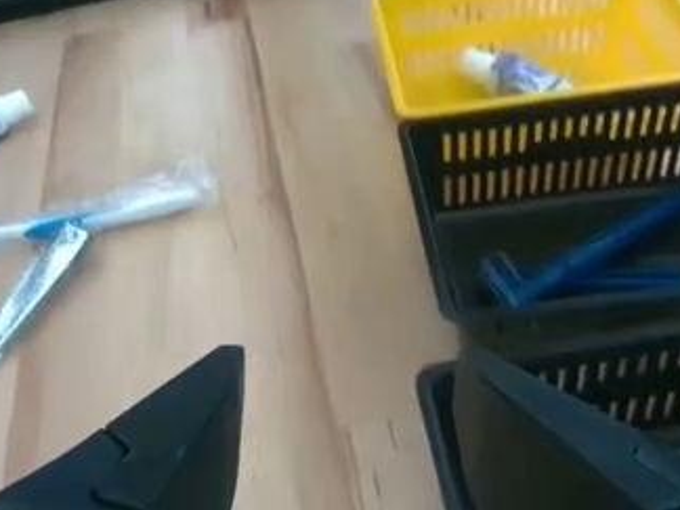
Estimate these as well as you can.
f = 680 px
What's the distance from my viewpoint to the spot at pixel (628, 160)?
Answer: 328 mm
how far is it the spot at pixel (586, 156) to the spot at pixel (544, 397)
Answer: 263 mm
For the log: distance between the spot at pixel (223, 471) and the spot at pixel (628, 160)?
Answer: 292 mm
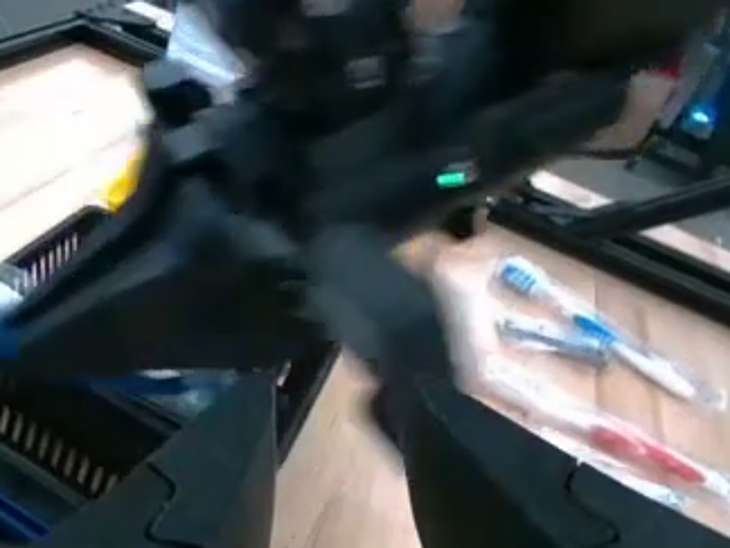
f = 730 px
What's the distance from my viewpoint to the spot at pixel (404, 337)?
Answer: 147 mm
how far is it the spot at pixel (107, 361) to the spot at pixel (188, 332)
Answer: 25 mm
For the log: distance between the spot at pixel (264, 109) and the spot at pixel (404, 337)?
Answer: 84 mm
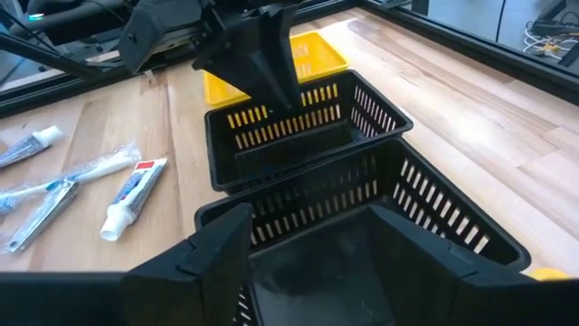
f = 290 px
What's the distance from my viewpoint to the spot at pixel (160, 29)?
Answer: 155 mm
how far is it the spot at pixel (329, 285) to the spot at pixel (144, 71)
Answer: 478 mm
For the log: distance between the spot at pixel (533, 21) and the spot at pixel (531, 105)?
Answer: 2473 mm
